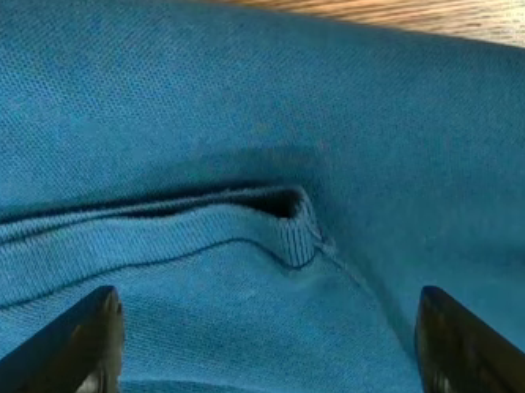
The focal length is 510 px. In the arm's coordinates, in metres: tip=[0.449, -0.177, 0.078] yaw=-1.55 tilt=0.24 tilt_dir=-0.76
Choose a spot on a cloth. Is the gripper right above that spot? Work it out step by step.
Cloth: pixel (46, 142)
Where the gripper would land: (233, 175)
Error right in the image ≈ -0.052 m
Error up in the image ≈ 0.015 m
Image right, in the arm's axes = (cos(yaw), sin(yaw)) = (cos(-1.55), sin(-1.55)) = (0.021, -1.000)
Image up, in the arm's axes = (-sin(yaw), cos(yaw)) = (1.000, 0.021)
Move = error right · image right + error up · image up = -0.052 · (0.021, -1.000) + 0.015 · (1.000, 0.021) = (0.014, 0.052) m
New position = tip + move = (0.449, -0.177) + (0.014, 0.052) = (0.463, -0.125) m
Length of the move = √(0.014² + 0.052²) = 0.054 m
Lined up (within 0.02 m)? 0.054 ≥ 0.02, so no
